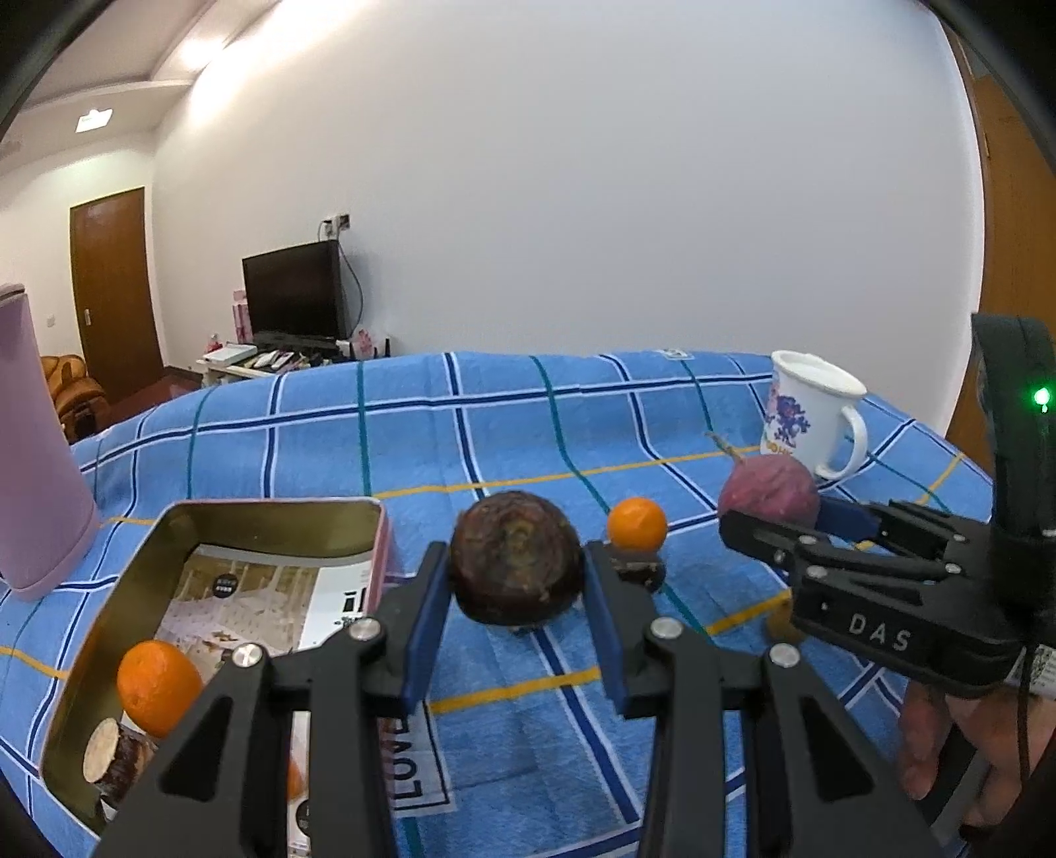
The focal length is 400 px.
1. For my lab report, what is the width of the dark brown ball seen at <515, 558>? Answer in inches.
1.5 in
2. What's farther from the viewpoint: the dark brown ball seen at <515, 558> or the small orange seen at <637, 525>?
the small orange
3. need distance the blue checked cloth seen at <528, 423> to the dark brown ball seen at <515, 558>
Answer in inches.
9.0 in
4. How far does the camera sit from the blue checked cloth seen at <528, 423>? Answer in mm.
327 mm
